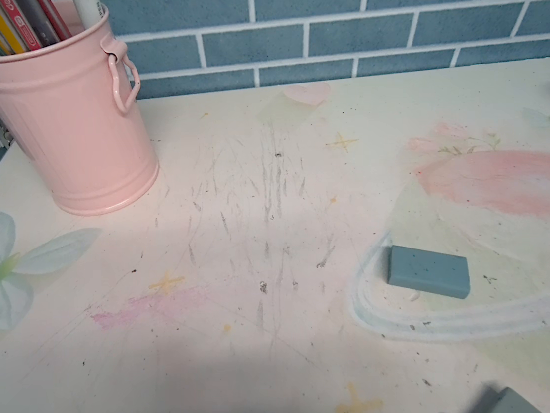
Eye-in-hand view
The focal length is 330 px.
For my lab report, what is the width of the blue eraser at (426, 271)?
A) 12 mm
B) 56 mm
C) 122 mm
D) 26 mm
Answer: D)
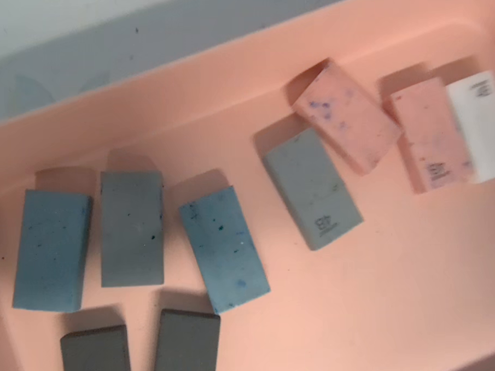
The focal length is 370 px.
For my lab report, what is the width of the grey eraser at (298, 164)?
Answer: 27 mm
